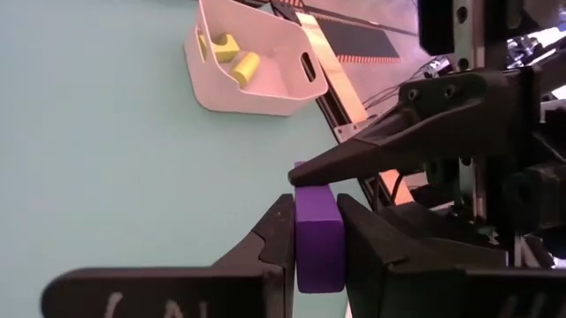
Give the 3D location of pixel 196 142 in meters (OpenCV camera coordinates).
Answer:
(-0.112, -0.024, 0.361)

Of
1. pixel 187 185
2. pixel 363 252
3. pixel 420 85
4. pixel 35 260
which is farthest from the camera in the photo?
pixel 187 185

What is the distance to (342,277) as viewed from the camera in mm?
82

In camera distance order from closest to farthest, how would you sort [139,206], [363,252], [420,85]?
1. [363,252]
2. [420,85]
3. [139,206]

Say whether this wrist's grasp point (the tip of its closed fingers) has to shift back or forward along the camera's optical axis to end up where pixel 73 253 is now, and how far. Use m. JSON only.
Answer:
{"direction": "forward", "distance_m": 0.134}

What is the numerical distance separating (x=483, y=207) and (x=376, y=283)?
9.6cm

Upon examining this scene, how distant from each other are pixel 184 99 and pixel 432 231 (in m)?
0.341

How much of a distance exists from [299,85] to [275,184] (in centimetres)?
17.7

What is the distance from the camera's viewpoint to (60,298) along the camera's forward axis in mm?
36

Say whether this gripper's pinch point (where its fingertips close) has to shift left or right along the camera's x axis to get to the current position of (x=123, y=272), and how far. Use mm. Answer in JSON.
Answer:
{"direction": "left", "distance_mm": 30}

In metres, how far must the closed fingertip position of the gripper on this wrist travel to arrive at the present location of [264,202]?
0.281

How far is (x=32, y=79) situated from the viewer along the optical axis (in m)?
0.279

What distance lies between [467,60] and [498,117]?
0.113ft

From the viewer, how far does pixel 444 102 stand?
0.382 feet

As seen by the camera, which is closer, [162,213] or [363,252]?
[363,252]

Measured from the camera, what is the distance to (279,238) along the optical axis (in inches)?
2.78

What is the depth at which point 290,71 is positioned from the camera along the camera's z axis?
48.8 centimetres

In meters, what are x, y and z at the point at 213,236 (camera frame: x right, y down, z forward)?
(-0.081, 0.085, 0.325)

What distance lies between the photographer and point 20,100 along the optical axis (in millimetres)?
266

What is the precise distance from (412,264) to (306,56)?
46.7cm

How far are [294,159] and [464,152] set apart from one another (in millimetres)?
350

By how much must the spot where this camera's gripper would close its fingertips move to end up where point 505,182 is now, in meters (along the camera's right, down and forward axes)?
(0.084, -0.010, 0.011)

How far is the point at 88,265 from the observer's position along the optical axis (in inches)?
9.68

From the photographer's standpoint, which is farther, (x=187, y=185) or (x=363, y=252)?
(x=187, y=185)

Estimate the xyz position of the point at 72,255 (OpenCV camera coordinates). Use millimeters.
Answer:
(-182, 81, 242)

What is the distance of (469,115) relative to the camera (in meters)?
0.104
